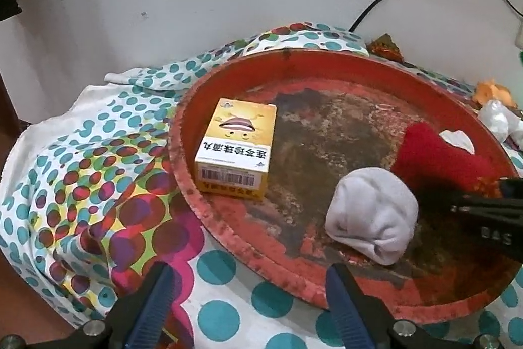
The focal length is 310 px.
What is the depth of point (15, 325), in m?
0.644
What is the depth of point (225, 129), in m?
0.230
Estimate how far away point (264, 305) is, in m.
0.170
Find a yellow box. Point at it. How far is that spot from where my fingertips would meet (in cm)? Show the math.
Where the fingertips would meet: pixel (248, 264), depth ~ 13.1 cm
Yellow box: pixel (237, 149), depth ~ 21.6 cm
Forward = object depth - fingertip depth = 21.6 - 13.1 = 8.5 cm
Right of the fingertips ~ -0.8 cm
Down from the fingertips ~ -5.9 cm
Total distance = sqrt(forward**2 + right**2 + down**2) = sqrt(8.5**2 + (-0.8)**2 + (-5.9)**2) = 10.4 cm
